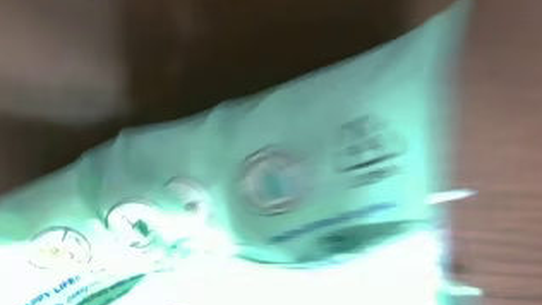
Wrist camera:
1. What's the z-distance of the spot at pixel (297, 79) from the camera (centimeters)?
12.7 centimeters
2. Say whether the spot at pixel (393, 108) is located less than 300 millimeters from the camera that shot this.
yes
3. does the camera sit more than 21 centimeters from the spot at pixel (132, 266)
no
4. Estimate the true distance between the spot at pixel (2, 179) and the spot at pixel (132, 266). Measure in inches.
1.6 inches
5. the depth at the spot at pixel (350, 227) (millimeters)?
119 millimeters
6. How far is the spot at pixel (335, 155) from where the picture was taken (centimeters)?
11.7 centimeters
